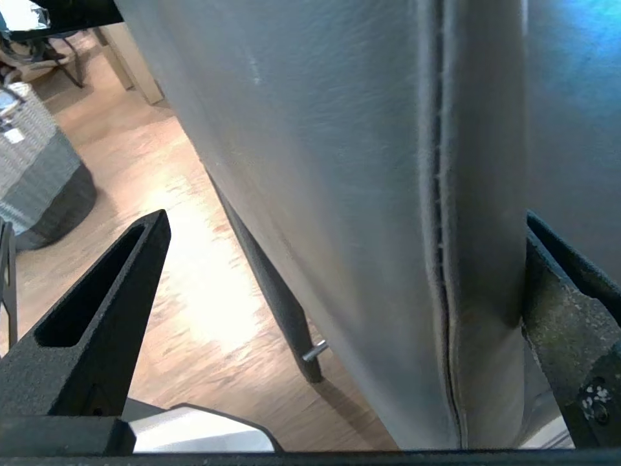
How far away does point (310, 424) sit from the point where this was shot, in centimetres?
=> 74.4 centimetres
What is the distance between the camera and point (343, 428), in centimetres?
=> 72.7 centimetres
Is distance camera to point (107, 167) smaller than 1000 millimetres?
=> No
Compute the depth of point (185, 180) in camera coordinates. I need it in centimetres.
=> 138.6 centimetres
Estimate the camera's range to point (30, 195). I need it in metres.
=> 1.277 metres
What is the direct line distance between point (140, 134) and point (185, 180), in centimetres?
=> 52.4 centimetres
